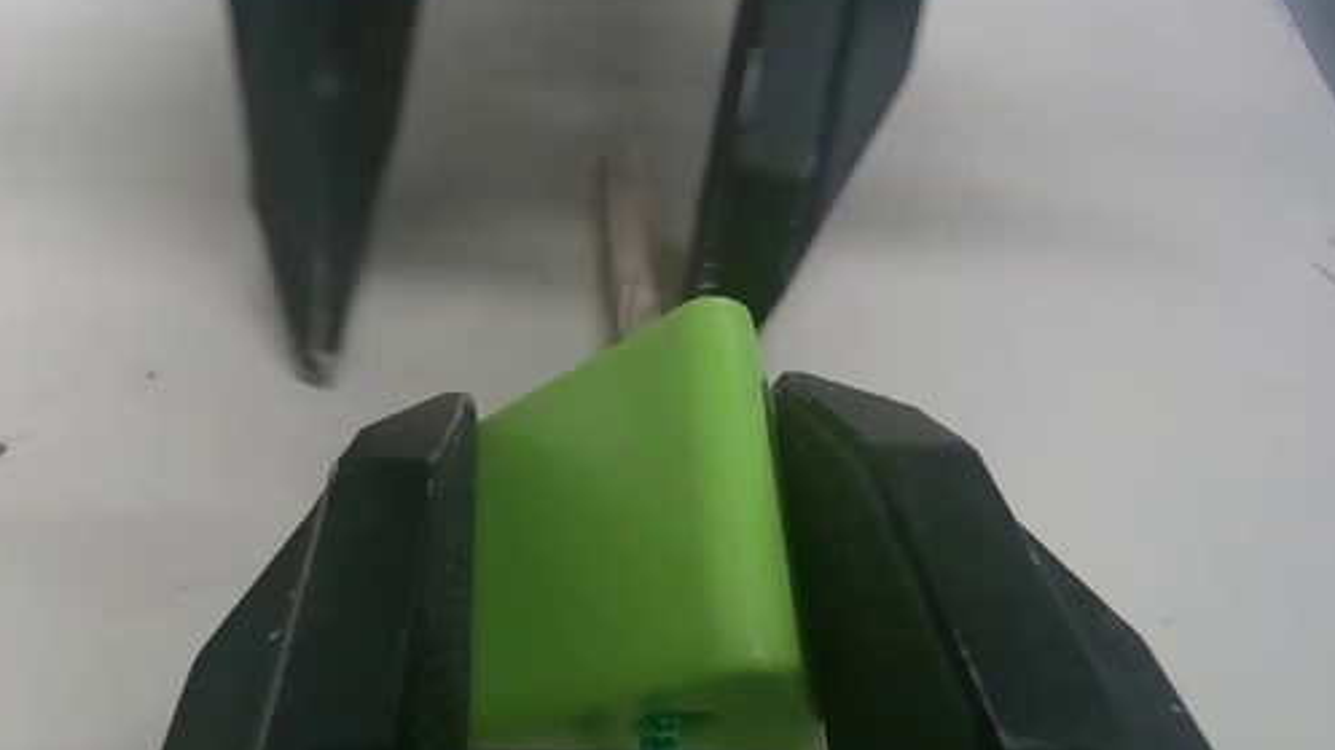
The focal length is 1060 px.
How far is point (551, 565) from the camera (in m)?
0.089
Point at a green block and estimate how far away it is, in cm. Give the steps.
Pixel: (629, 563)
Endpoints: (644, 329), (644, 713)
Apparent span = 713 - 329 = 384 px
Real span ≈ 3.2 cm
Depth = focal length · real span / apparent span = 1060 · 3.2 / 384 = 8.8 cm
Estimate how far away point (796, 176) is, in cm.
9.9
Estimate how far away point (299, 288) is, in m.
0.109
